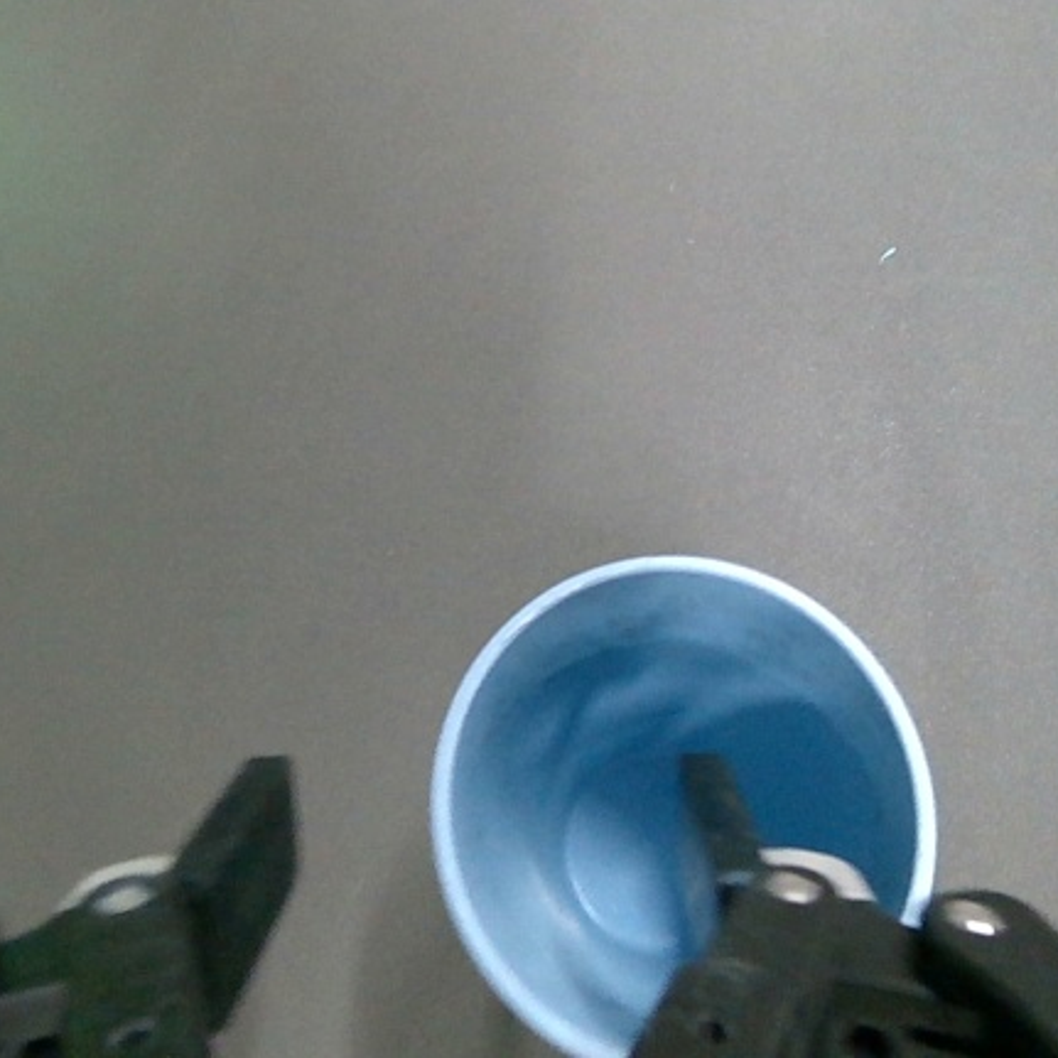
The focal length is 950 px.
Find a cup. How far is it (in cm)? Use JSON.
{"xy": [646, 664], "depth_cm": 20.1}
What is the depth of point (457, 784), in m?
0.163
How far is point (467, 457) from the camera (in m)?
0.297
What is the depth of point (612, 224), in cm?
33.3
